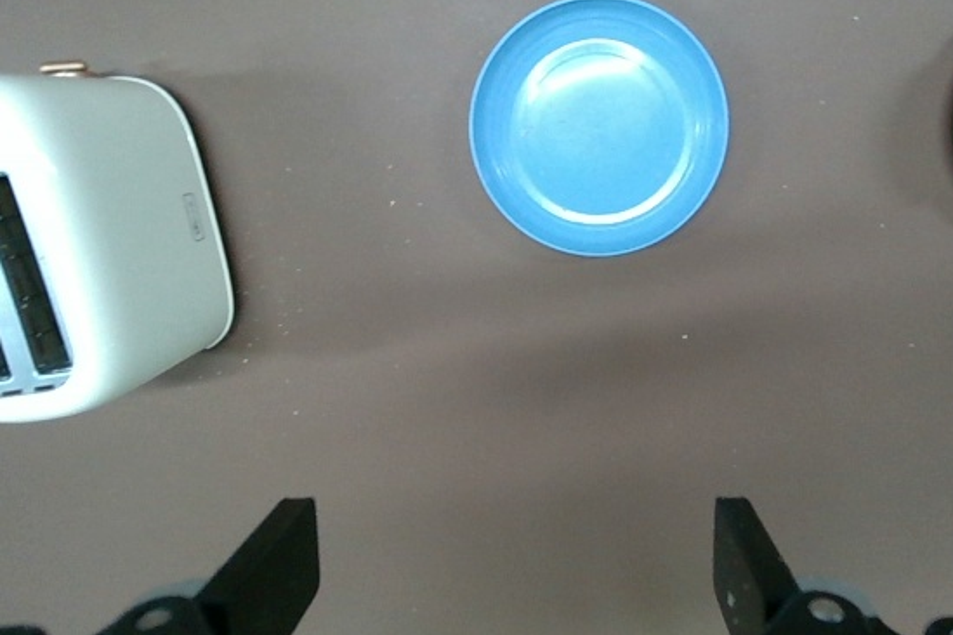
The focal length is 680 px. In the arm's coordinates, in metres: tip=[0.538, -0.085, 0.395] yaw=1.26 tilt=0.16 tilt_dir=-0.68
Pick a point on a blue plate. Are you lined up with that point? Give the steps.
Blue plate: pixel (599, 110)
Going straight down, the gripper lands at: (576, 217)
Offset right in the image ≈ 0.020 m
Offset up in the image ≈ 0.085 m
Image right, in the arm's axes = (cos(yaw), sin(yaw)) = (cos(1.26), sin(1.26)) = (0.306, 0.952)
Image up, in the arm's axes = (-sin(yaw), cos(yaw)) = (-0.952, 0.306)
Move = offset right × image right + offset up × image up = 0.020 × (0.306, 0.952) + 0.085 × (-0.952, 0.306) = (-0.075, 0.045) m
Goal = tip + move = (0.538, -0.085) + (-0.075, 0.045) = (0.463, -0.040) m
Length of the move = √((-0.075)² + 0.045²) = 0.087 m
Lined up (within 0.02 m)? 0.087 ≥ 0.02, so no
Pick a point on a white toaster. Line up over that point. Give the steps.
White toaster: pixel (117, 280)
Going straight down, the gripper lands at: (576, 217)
Offset right in the image ≈ -0.296 m
Offset up in the image ≈ -0.012 m
Image right, in the arm's axes = (cos(yaw), sin(yaw)) = (cos(1.26), sin(1.26)) = (0.306, 0.952)
Image up, in the arm's axes = (-sin(yaw), cos(yaw)) = (-0.952, 0.306)
Move = offset right × image right + offset up × image up = -0.296 × (0.306, 0.952) + (-0.012) × (-0.952, 0.306) = (-0.079, -0.285) m
Goal = tip + move = (0.538, -0.085) + (-0.079, -0.285) = (0.459, -0.370) m
Length of the move = √((-0.079)² + (-0.285)²) = 0.296 m
Lined up already (within 0.02 m)? 0.296 ≥ 0.02, so no
